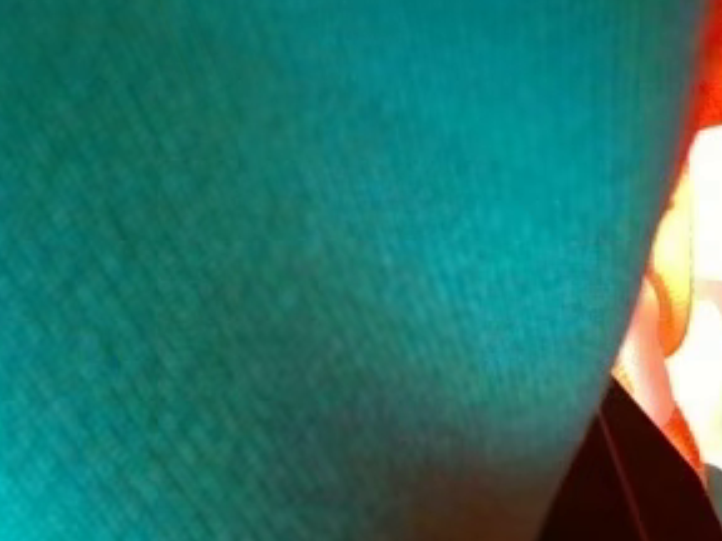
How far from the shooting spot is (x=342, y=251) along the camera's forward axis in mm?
55

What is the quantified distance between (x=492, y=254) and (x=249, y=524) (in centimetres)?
2.1

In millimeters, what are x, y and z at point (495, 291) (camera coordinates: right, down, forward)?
(8, 1, 60)

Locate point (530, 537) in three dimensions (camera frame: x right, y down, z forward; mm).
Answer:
(11, 17, 67)

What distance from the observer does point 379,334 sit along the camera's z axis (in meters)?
0.06

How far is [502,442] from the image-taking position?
63 millimetres

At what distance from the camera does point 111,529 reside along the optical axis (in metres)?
0.05

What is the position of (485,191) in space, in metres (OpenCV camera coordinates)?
(0.007, -0.005, 0.058)

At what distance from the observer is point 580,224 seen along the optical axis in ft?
0.20

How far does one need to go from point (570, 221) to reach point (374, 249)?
0.01 metres

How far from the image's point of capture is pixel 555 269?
61 mm

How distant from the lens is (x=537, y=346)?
6.3 centimetres

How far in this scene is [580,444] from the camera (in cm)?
7.0

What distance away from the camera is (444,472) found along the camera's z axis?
0.199ft
